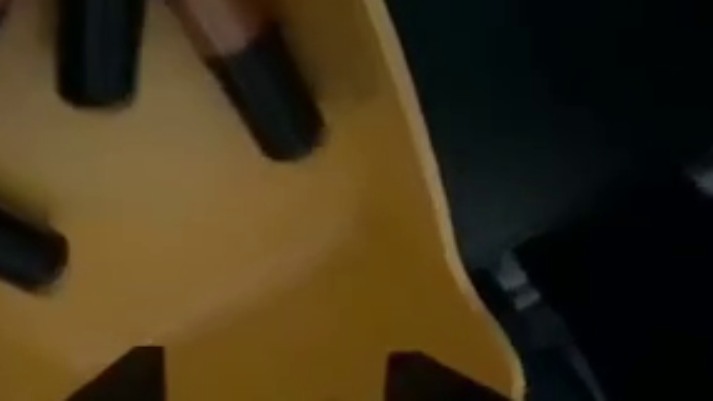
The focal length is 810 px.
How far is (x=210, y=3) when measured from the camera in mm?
125

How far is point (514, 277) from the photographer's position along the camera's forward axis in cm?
27.3

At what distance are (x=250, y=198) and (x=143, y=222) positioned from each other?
0.078ft

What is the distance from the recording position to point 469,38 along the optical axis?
0.608 ft

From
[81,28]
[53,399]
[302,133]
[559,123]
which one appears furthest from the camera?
[559,123]

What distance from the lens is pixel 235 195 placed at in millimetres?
172

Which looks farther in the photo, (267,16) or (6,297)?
(6,297)

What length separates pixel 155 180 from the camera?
160 millimetres

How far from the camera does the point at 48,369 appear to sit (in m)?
0.18

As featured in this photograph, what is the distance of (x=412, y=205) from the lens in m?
0.16

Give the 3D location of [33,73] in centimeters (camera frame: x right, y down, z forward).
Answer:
(-5.4, -2.2, 13.1)

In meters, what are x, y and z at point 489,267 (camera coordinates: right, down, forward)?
(0.040, 0.021, 0.262)

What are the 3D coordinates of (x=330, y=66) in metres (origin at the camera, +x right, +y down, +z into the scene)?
(-0.005, -0.023, 0.143)

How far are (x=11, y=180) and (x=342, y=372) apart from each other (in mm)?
83

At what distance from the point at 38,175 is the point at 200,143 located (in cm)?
3.2

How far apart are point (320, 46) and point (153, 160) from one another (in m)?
0.04

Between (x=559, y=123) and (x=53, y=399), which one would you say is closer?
(x=53, y=399)

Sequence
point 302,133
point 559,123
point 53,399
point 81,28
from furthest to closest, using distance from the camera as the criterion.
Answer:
point 559,123
point 53,399
point 302,133
point 81,28

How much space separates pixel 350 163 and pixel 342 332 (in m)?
0.04

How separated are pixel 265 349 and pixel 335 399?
0.02 meters

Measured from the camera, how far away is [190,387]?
0.19 m

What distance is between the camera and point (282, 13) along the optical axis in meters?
0.14

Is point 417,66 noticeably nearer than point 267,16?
No
